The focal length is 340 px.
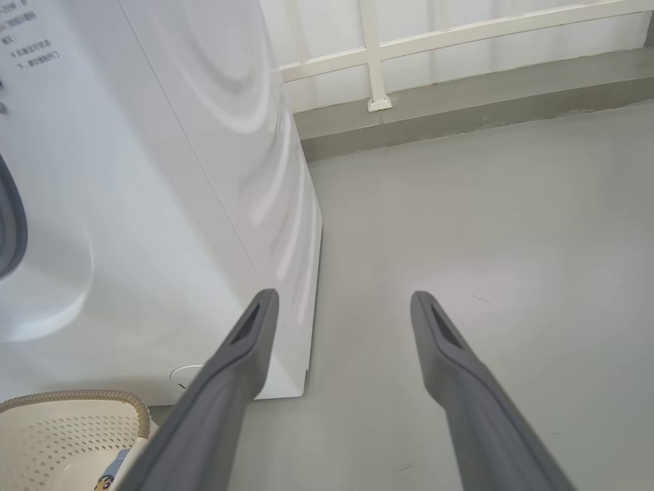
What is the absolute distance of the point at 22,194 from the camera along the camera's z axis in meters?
0.270

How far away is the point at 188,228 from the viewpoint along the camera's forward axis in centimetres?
26.3

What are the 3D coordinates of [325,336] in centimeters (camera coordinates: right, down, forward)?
(-0.1, 14.7, 54.8)

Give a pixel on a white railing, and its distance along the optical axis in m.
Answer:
[375,54], 0.919 m

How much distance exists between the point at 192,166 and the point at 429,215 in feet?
1.803

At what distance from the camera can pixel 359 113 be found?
101.7 cm

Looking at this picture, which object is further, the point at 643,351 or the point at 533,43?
the point at 533,43

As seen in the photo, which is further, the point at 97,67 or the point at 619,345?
the point at 619,345

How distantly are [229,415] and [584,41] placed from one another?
1354 mm

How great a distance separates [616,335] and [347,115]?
853mm

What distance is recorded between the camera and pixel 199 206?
270mm

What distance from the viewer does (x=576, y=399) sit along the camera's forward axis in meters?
0.392

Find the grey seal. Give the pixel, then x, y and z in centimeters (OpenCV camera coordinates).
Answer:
[1,225], at (-28.3, -1.7, 28.8)

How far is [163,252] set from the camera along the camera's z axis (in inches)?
11.01

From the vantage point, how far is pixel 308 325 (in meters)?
0.528

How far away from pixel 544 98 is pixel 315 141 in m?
0.620

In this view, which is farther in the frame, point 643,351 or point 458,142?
point 458,142

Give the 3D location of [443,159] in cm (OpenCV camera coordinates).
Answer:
(29.8, -21.9, 86.3)

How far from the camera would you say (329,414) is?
0.452m
